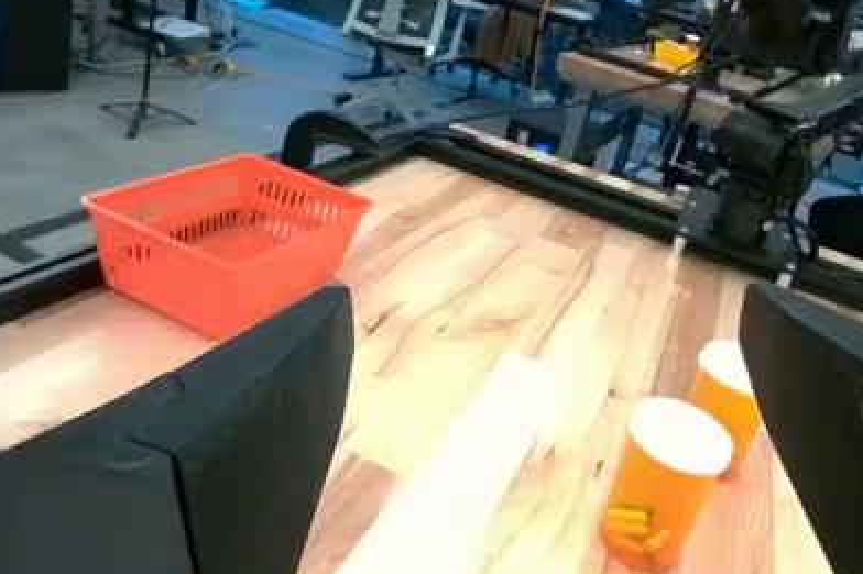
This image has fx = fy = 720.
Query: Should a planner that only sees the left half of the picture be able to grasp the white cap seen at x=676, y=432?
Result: no
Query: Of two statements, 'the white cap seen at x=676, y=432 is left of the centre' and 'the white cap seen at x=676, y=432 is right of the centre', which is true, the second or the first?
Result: the second
